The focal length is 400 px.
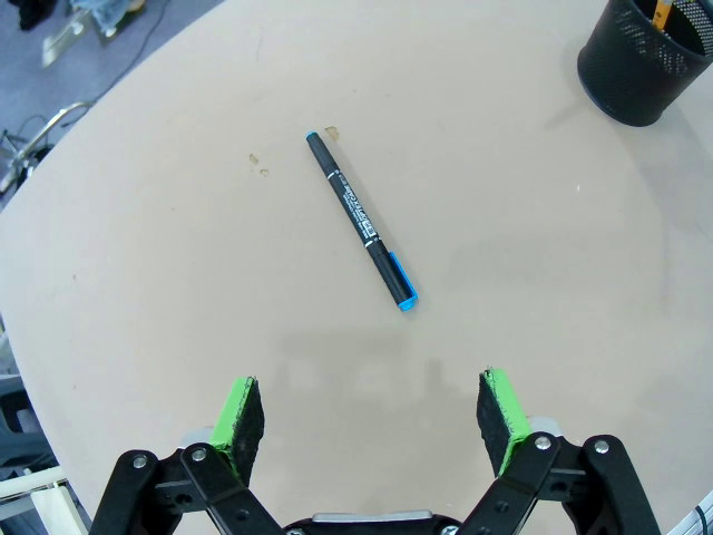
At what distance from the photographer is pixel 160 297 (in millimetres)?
270

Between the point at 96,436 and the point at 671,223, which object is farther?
the point at 96,436

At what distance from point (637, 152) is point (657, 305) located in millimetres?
110

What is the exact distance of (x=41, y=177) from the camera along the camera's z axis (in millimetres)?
304

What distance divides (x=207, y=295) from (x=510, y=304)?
19.9 cm

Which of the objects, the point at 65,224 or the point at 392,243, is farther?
the point at 65,224

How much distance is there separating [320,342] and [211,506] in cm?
17.2

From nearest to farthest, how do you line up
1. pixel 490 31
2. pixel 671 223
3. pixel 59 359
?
pixel 671 223
pixel 490 31
pixel 59 359

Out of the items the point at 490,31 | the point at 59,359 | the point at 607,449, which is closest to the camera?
the point at 607,449

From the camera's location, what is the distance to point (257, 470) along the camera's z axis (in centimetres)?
24.7

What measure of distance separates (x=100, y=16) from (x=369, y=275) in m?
2.00

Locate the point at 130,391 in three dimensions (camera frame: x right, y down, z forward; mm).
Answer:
(-172, 91, 266)

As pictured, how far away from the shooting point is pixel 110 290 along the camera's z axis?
0.28 m

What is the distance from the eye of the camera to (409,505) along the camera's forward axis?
230 mm

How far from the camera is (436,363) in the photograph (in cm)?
23.8

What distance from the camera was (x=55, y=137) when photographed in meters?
1.38

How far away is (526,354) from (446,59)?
8.27 inches

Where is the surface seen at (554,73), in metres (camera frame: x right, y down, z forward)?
(0.146, -0.147, 0.246)

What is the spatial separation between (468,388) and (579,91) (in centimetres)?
22.4

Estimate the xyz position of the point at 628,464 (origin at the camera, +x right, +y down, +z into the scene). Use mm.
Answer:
(69, 49, 78)

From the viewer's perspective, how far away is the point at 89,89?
139.8 centimetres

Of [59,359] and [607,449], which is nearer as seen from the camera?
[607,449]

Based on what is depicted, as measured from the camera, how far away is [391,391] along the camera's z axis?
0.24 m
